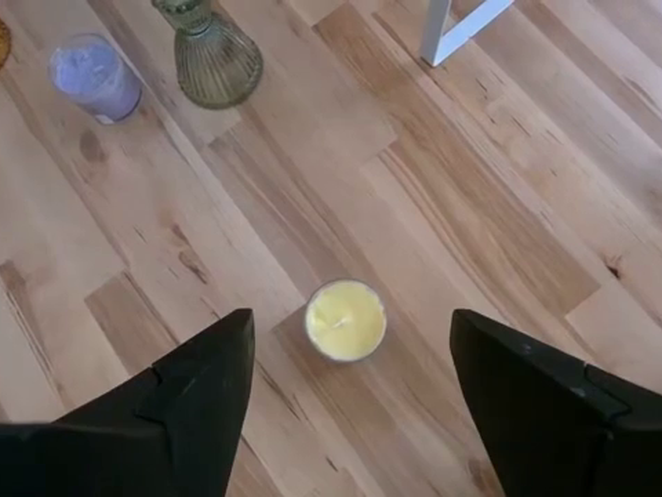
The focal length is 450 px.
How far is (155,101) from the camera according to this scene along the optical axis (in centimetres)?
35.4

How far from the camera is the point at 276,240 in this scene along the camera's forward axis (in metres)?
0.325

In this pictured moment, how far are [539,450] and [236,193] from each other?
0.956ft

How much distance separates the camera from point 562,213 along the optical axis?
317 millimetres

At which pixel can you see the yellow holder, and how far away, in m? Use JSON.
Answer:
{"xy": [346, 320], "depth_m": 0.277}

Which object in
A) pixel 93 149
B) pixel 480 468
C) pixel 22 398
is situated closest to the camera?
pixel 480 468

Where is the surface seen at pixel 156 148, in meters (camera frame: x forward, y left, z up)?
(0.346, 0.137, 0.078)

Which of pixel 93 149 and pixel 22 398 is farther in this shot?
pixel 93 149

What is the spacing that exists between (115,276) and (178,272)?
0.160 ft

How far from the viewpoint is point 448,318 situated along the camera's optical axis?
30.7 cm

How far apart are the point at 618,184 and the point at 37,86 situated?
45.9 cm

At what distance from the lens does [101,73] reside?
1.047 ft

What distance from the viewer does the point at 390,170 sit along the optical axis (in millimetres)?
331

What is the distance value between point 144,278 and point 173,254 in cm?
2.7

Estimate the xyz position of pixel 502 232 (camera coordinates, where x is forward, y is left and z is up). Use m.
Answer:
(0.317, -0.121, 0.011)

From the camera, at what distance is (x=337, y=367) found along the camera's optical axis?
12.01 inches

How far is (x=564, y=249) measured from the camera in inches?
12.30

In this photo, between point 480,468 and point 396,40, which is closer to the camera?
point 480,468
